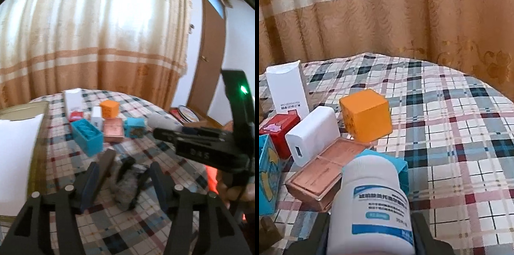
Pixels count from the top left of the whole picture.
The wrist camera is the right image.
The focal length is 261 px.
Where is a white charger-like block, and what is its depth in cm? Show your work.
Location: (312, 134)
Edge pixels: (291, 153), (336, 115)
Apparent size = √((336 - 291)² + (153 - 115)²) = 59 px
Real size ≈ 5.7 cm
Distance = focal length · real size / apparent size = 261 · 5.7 / 59 = 25.2 cm
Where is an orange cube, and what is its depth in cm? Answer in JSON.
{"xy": [365, 115], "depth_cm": 24.2}
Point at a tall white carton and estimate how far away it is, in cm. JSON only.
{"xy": [287, 89], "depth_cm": 27.5}
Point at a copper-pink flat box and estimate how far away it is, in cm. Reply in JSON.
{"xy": [319, 176], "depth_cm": 20.6}
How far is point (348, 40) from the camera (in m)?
0.488
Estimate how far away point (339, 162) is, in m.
0.216
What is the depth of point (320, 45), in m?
0.514
